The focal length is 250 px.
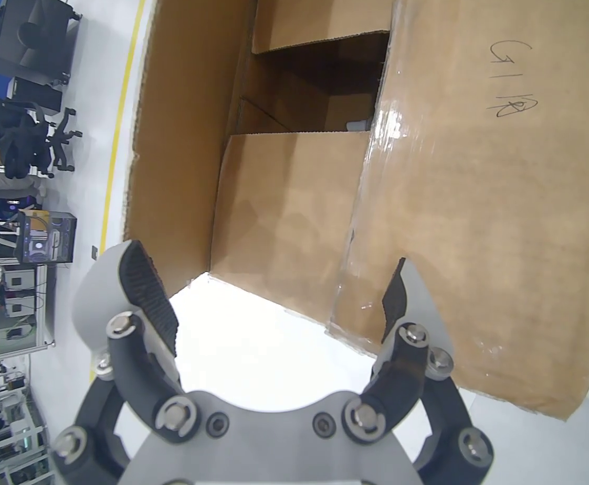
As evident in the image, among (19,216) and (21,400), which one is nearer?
(19,216)

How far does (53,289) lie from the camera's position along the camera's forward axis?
2583 mm

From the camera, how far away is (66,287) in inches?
94.59

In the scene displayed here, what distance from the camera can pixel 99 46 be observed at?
82.69 inches

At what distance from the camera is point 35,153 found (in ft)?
7.018

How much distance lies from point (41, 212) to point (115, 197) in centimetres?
99.0

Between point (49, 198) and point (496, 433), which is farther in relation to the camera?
point (49, 198)

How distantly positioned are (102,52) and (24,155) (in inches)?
47.96

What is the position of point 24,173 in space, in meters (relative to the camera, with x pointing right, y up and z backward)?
(-2.832, 0.735, -2.288)

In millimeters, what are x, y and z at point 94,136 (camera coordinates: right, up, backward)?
(-1808, 966, -2086)

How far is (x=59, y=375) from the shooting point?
8.510ft

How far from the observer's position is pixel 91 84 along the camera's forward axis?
7.105 feet

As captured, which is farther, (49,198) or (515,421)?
(49,198)

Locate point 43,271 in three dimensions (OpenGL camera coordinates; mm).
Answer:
(-2763, -319, -2429)

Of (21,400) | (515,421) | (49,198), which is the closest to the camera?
(515,421)

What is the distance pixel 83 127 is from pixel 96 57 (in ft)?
2.147

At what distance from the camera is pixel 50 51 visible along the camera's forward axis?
2.280 metres

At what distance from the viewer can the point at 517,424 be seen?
0.685 m

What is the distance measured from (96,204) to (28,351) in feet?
6.960

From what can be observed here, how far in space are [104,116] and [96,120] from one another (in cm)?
14.7

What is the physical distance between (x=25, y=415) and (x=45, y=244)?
3.276 metres

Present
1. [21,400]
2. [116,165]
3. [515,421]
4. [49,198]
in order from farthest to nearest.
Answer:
[21,400]
[49,198]
[116,165]
[515,421]

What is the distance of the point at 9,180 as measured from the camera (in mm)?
2401
